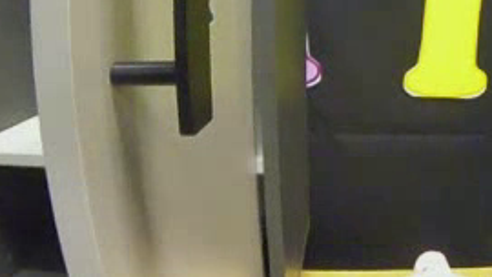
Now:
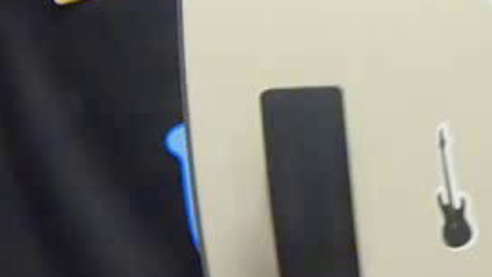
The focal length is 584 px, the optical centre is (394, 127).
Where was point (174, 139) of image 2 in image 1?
out of view
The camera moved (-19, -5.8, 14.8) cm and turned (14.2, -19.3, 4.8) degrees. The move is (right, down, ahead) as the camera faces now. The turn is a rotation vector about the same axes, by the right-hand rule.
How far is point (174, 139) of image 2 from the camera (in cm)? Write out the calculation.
Same point in image 1: out of view, so can't triangulate
Estimated depth ≈ 89.0 cm
